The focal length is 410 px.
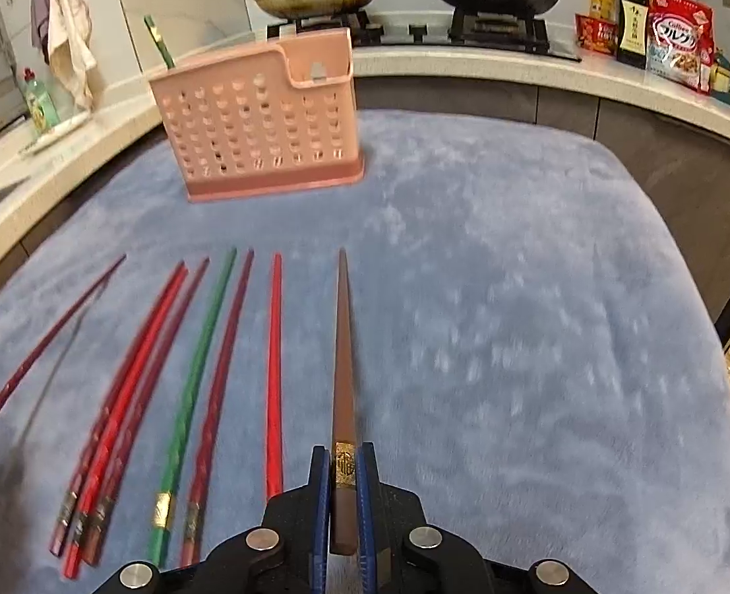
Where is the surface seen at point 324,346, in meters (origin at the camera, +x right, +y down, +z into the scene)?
(-0.024, 0.029, 0.240)

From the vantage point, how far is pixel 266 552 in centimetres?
6.5

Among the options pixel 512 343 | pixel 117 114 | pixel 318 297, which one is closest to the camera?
pixel 512 343

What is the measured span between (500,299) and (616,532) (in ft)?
0.522

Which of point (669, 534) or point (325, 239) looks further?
point (325, 239)

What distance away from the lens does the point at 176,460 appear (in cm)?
18.6

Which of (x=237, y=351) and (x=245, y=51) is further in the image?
(x=245, y=51)

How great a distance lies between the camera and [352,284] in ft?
0.908

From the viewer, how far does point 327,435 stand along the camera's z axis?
7.74 inches

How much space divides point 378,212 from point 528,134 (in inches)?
11.03

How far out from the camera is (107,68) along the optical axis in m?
0.727

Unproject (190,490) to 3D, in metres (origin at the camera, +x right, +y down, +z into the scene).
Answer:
(-0.086, 0.093, 0.172)

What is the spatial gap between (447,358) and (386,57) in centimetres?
63.8

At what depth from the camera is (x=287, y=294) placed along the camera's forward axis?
276 mm

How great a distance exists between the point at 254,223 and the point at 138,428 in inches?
8.05

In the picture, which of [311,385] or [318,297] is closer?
[311,385]

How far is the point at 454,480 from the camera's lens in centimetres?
17.4

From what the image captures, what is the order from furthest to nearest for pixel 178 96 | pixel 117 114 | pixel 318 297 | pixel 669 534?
pixel 117 114, pixel 178 96, pixel 318 297, pixel 669 534

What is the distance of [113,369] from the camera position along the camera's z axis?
0.784 feet

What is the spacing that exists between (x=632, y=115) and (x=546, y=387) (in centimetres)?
70.1

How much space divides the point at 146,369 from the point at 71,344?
92mm

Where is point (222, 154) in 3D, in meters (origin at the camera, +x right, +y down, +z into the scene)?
(-0.134, -0.141, 0.362)

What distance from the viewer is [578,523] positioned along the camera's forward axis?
0.490 feet
